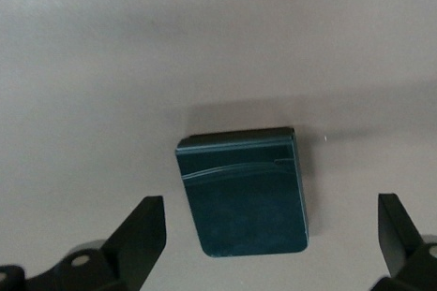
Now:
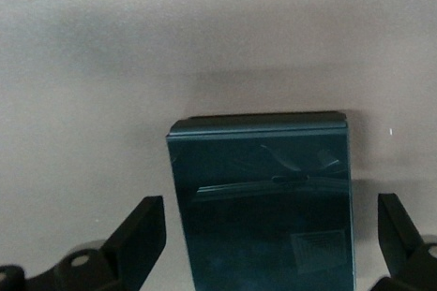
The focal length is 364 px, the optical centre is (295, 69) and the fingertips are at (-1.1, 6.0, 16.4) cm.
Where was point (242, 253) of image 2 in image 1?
[232, 224]
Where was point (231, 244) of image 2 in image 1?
[224, 219]
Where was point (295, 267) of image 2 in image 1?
[268, 234]
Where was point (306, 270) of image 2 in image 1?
[275, 234]
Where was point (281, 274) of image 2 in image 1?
[259, 237]
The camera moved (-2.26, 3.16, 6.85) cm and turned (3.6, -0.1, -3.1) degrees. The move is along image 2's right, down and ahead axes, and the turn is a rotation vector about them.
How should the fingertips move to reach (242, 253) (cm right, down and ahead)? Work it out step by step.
Match in image 1: (232, 224)
Lens distortion: small, but the shift is too small to rely on once the turn is undone
Depth ≈ 14.9 cm
Right of the camera = (x - centre x) × depth / focal length = (242 - 295) × 14.9 / 364 = -2.2 cm
Down from the camera = (y - centre y) × depth / focal length = (253 - 69) × 14.9 / 364 = 7.5 cm
From the fingertips = (right, down, depth) - fingertips = (-2.2, 7.5, 14.9) - (-1.1, 6.0, 16.4) = (-1.1, 1.5, -1.5) cm
Between the fingers? maybe
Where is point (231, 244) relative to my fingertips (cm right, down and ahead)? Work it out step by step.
Match in image 1: (224, 219)
Lens distortion: small
With the camera's turn undone = (224, 219) rotated by (-3.6, 0.1, 3.1) degrees = (214, 242)
Disparity in x = 214 - 231 = -17 px
Pixels from centre = 214 - 295 = -81 px
Depth = (focal length × move right - pixels from centre × move ahead) / disparity = (364 × (-2.26) - (-81) × 6.85) / (-17) = (-822.64 - (-554.85)) / (-17) = -267.79 / (-17) = 15.8 cm
Right of the camera = (x - centre x) × depth / focal length = (231 - 295) × 15.8 / 364 = -2.8 cm
Down from the camera = (y - centre y) × depth / focal length = (244 - 69) × 15.8 / 364 = 7.6 cm
From the fingertips = (right, down, depth) - fingertips = (-2.8, 7.6, 15.8) - (-1.1, 6.0, 16.4) = (-1.7, 1.6, -0.6) cm
Between the fingers? maybe
